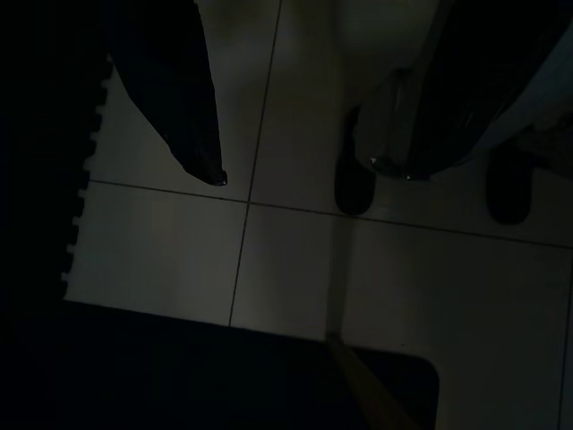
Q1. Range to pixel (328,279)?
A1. 65.4 centimeters.

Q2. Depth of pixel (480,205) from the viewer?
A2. About 63.9 centimeters from the camera.

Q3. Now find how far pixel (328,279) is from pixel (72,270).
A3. The distance is about 49.9 centimeters.

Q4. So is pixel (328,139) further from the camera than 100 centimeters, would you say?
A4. Nope.

